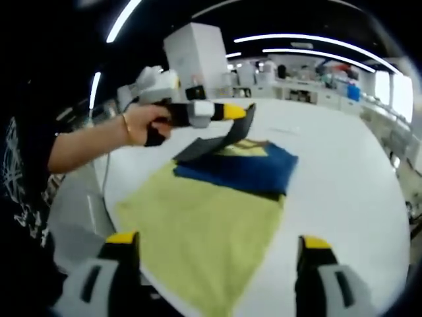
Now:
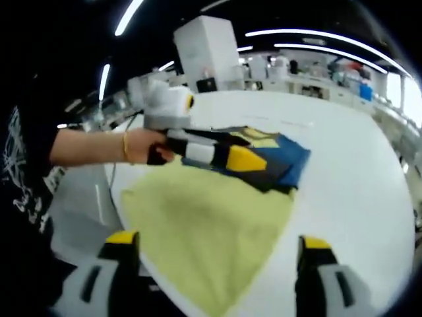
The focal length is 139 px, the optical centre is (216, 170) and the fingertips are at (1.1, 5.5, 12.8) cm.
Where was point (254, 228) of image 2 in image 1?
[247, 233]
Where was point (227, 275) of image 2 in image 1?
[224, 279]
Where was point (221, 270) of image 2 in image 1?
[217, 274]
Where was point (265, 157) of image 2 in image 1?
[254, 165]
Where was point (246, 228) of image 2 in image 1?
[239, 233]
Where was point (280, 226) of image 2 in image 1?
[271, 230]
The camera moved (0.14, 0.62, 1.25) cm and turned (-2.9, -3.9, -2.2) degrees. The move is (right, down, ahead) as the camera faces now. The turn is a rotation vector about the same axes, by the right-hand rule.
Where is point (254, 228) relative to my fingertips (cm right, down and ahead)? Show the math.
Same point in image 1: (247, 233)
Lens distortion: small
Corrected for the turn = (247, 233) rotated by (2.9, 3.9, 2.2) degrees = (254, 227)
Disparity in y = 227 - 228 = -1 px, too small to triangulate
Depth: about 19.4 cm
Right of the camera: about 5.9 cm
Down from the camera: about 8.7 cm
From the fingertips = (right, down, depth) - fingertips = (5.9, 8.7, 19.4) - (1.1, 5.5, 12.8) = (4.8, 3.2, 6.6) cm
Between the fingers? no
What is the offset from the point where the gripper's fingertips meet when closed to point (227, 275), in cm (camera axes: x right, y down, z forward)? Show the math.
Same point in image 1: (224, 279)
Lens distortion: too large to triangulate
Depth: about 14.7 cm
Right of the camera: about 1.5 cm
Down from the camera: about 13.9 cm
From the fingertips = (right, down, depth) - fingertips = (1.5, 13.9, 14.7) - (1.1, 5.5, 12.8) = (0.4, 8.4, 1.9) cm
Between the fingers? no
